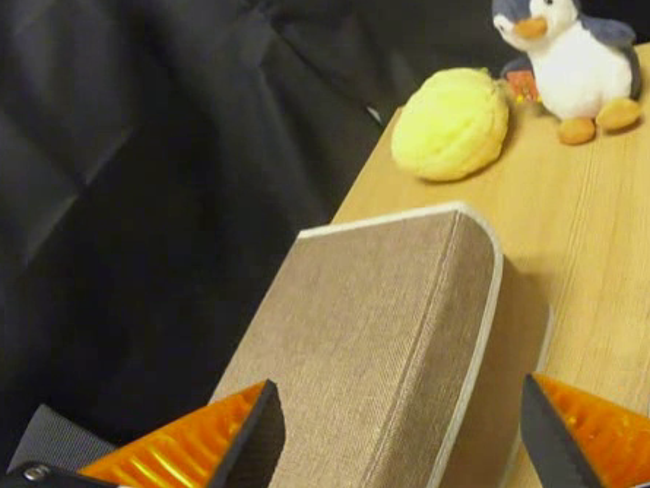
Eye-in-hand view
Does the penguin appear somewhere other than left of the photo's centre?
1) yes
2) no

1)

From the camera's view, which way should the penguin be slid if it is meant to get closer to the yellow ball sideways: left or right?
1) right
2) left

2)

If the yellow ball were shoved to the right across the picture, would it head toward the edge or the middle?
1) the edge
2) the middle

1)

